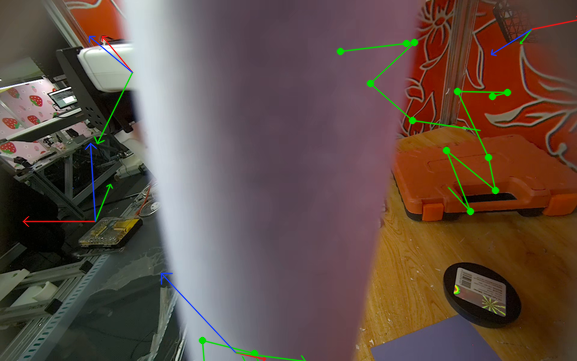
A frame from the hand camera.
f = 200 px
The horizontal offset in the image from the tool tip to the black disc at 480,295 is twenty-nine centimetres to the right.
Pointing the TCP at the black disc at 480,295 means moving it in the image down.
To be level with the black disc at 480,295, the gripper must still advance thirteen centimetres.
